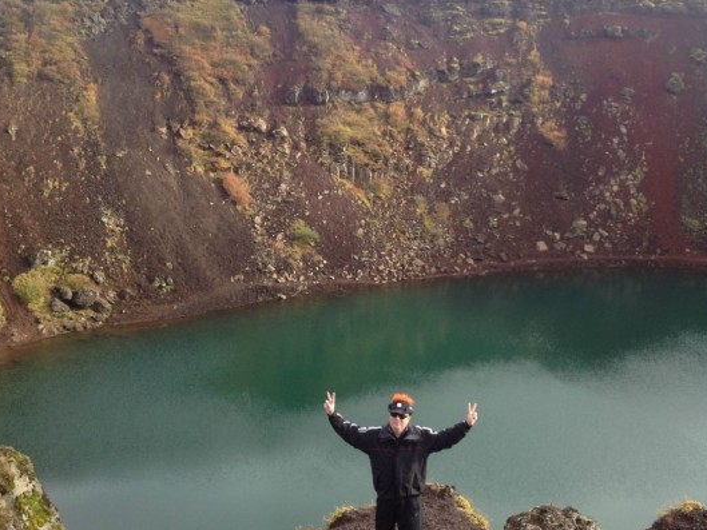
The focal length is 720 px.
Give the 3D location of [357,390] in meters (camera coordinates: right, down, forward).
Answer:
(0.26, 6.62, 38.34)

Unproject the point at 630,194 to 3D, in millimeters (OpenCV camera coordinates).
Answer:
(22993, -5882, 57885)

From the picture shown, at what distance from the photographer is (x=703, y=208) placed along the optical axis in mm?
56329

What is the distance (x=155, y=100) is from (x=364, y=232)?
20458 mm

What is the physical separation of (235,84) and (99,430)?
36.5m

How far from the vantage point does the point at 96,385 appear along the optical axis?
3853cm

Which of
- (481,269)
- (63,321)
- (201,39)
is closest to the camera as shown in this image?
(63,321)

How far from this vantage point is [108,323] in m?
45.8

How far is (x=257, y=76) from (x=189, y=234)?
19.4 m

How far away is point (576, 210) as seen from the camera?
57563 millimetres

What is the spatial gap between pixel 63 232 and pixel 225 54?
24.2 metres

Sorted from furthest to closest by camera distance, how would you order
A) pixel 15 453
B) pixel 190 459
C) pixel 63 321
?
pixel 63 321 → pixel 190 459 → pixel 15 453

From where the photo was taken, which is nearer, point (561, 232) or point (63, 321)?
point (63, 321)

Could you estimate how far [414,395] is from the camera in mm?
37161

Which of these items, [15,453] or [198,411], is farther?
[198,411]

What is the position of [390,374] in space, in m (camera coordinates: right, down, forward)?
(2.12, 6.05, 40.03)

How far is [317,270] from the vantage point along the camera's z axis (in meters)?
52.2

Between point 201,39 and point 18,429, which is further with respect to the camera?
point 201,39

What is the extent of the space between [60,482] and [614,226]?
43.8 m

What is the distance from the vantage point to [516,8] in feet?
235

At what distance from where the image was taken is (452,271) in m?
54.2

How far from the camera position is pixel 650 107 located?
205 ft

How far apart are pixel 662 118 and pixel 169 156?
42.2 m
